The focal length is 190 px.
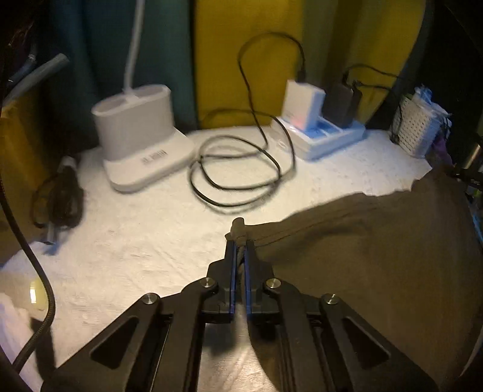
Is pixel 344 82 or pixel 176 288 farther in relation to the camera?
pixel 344 82

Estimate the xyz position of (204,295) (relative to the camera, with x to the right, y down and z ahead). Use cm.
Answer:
(-1.5, 4.1, 7.1)

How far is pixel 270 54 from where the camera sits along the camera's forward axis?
170mm

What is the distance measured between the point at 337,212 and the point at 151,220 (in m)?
0.155

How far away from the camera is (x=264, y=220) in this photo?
5.85 inches

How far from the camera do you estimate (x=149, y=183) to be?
16.4cm

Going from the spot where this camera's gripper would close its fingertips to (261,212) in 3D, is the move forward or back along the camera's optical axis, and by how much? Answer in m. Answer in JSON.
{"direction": "forward", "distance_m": 0.023}

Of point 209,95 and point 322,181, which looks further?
point 209,95

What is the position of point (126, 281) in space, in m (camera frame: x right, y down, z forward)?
(-0.077, 0.056, 0.100)

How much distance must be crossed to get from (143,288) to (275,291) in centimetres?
8.5

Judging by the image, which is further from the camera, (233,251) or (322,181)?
(322,181)

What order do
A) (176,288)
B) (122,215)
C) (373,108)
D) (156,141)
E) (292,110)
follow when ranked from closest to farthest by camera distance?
(176,288) < (122,215) < (156,141) < (292,110) < (373,108)

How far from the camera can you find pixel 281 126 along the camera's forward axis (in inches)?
8.90

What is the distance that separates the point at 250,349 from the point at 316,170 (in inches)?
7.54

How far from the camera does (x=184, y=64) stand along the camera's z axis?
167 millimetres

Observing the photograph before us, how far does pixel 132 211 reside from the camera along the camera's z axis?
0.141 m

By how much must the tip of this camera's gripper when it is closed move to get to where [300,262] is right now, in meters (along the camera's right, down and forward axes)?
(0.042, 0.010, -0.012)

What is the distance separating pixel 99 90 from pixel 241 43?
0.581ft

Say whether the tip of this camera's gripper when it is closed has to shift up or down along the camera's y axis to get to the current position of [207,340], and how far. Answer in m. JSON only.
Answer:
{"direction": "down", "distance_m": 0.047}

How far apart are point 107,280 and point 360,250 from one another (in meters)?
0.192

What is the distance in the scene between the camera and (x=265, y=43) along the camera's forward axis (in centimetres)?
15.8

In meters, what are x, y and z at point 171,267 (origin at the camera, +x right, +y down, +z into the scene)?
(-0.045, 0.046, 0.113)

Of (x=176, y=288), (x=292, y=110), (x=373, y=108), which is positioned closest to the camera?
(x=176, y=288)

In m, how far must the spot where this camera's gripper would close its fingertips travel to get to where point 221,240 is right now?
0.014

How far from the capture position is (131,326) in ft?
0.172

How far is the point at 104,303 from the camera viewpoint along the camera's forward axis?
0.085 metres

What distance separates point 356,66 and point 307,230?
30.5 centimetres
